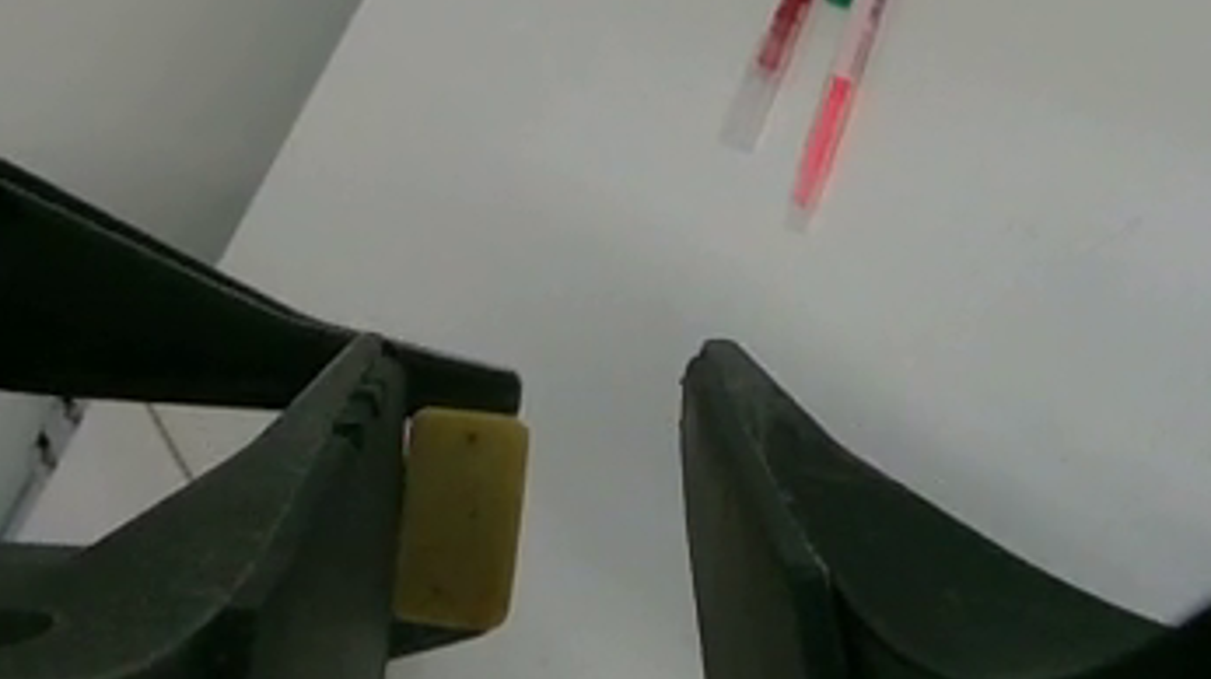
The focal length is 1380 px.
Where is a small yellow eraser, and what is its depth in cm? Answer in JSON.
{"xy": [460, 460], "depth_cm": 14.8}
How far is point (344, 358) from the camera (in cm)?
13.5
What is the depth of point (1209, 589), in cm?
33.5
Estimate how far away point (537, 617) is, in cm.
48.1
